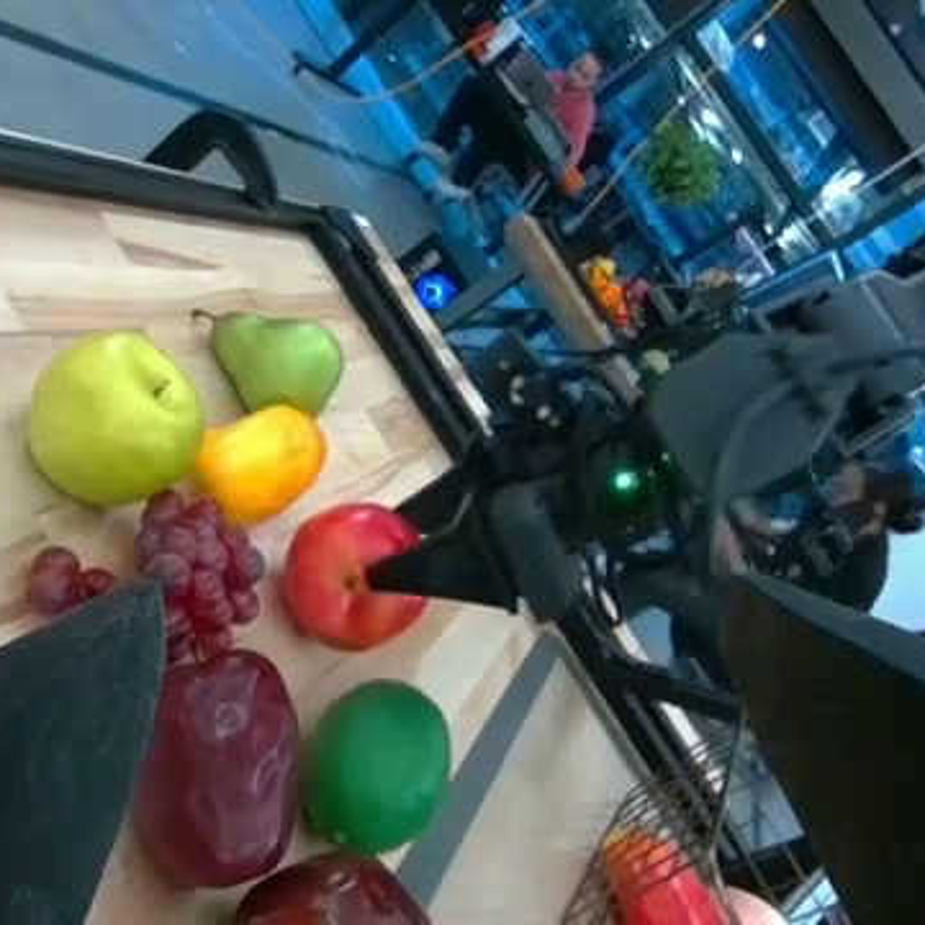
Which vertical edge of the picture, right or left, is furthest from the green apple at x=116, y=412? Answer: right
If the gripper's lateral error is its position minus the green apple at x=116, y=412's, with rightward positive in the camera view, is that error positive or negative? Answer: positive
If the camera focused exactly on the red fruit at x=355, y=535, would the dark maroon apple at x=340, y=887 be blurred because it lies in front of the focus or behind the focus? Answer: in front of the focus
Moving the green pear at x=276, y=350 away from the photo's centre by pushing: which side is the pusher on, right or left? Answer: right
